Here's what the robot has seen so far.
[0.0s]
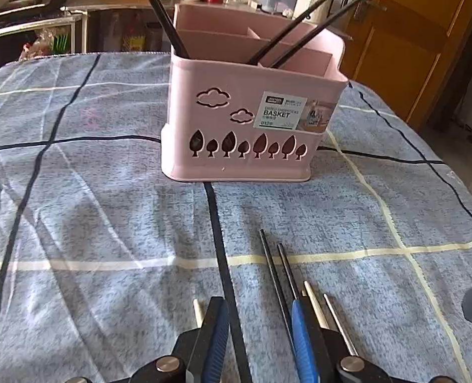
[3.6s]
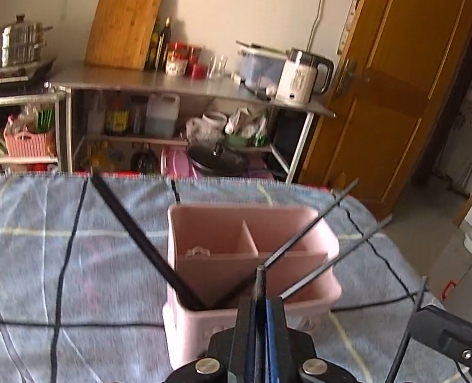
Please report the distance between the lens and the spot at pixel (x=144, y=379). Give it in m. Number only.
0.244

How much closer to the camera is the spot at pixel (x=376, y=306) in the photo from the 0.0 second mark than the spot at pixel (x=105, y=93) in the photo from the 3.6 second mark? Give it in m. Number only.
1.125

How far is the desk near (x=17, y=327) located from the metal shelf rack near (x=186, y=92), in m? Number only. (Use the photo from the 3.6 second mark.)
1.032

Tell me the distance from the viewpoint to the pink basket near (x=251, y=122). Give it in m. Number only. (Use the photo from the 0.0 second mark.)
0.251

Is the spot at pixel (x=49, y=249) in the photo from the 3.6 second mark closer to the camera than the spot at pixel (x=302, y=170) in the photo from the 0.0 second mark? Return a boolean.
False

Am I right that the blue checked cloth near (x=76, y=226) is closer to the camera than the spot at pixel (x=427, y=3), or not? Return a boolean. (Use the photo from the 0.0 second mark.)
True

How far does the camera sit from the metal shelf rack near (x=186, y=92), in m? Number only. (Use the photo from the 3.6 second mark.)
1.137

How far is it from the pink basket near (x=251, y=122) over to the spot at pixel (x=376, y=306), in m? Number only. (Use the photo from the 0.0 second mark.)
0.177

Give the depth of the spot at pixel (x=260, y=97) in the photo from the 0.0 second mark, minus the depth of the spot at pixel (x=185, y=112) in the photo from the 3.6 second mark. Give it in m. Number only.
-1.336

